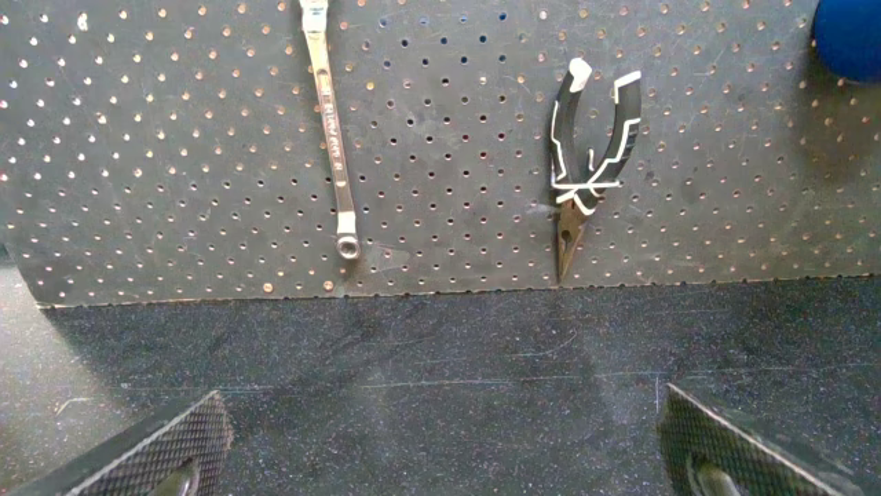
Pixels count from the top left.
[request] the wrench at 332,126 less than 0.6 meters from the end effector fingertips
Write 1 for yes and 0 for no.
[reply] 1
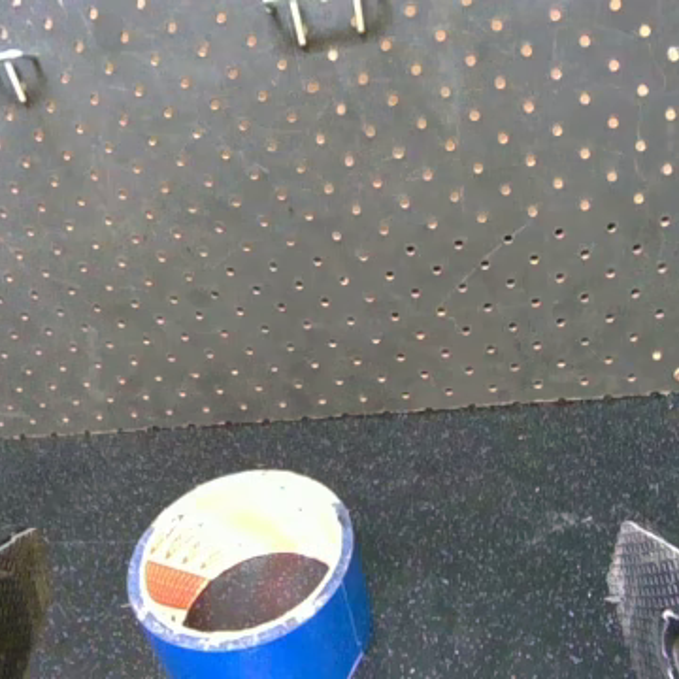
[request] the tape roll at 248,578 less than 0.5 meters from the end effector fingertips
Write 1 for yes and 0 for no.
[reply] 1
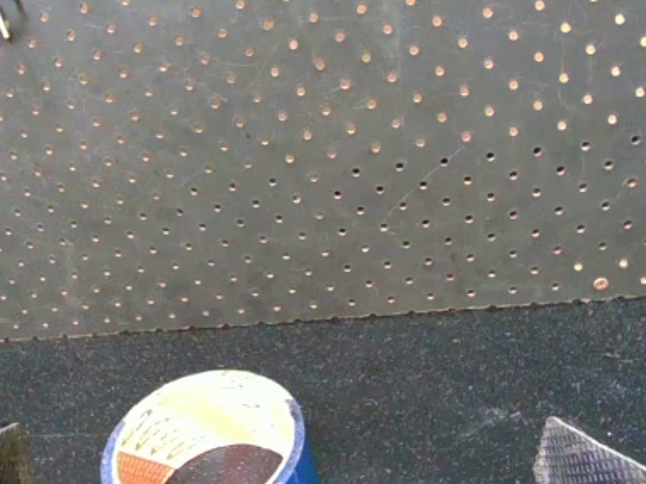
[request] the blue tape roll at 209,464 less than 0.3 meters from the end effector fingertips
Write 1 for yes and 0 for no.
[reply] 1
